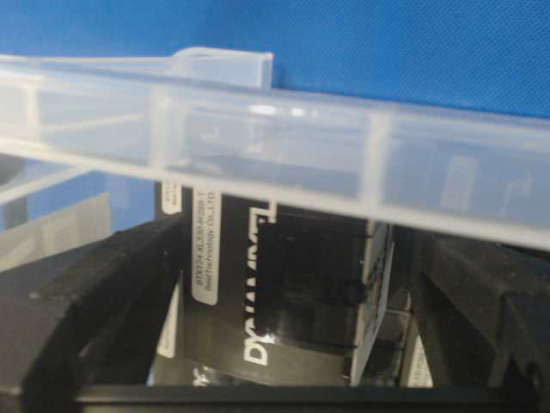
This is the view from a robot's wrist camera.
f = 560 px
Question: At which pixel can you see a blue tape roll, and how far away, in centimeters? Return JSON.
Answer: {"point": null, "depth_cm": null}

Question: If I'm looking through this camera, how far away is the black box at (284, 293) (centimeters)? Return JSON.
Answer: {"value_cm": 13.8}

